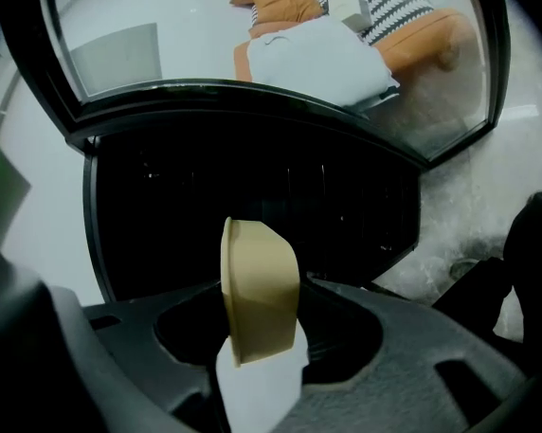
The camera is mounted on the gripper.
* **depth of point (157, 105) (m):** 0.103
* **camera-nearest of point (275, 320) and point (330, 86):** point (275, 320)
* **farther of point (286, 118) and point (200, 87):** point (286, 118)
* **sensor-to-point (339, 118) distance (m):** 0.185
* **dist point (275, 320) to point (286, 118) (m):** 0.212
* **distance camera to point (317, 83) (m):** 0.202
